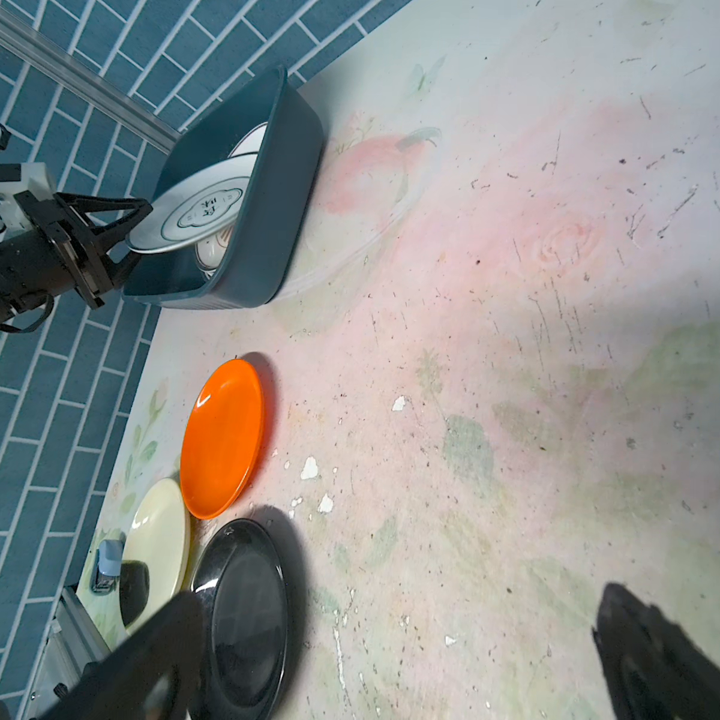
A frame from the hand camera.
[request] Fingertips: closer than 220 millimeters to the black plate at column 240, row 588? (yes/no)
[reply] no
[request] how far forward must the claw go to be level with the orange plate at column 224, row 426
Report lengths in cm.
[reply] 30.2 centimeters
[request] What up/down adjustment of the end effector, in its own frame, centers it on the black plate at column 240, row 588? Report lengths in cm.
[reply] 21.7 centimeters down
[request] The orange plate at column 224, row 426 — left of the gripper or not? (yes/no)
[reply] yes
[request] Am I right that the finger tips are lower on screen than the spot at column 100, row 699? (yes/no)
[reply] no
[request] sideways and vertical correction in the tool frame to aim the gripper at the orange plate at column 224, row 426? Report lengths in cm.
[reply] 17.4 centimeters to the left, 15.1 centimeters down
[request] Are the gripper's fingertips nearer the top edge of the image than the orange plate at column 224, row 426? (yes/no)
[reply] no
